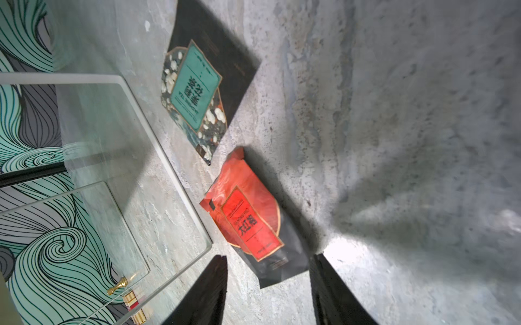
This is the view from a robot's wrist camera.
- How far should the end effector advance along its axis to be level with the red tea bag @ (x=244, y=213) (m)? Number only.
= 0.035
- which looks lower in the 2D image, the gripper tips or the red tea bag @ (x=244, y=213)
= the gripper tips
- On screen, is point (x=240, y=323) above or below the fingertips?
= below
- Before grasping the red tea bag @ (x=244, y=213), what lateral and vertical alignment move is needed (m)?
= 0.015 left and 0.001 up
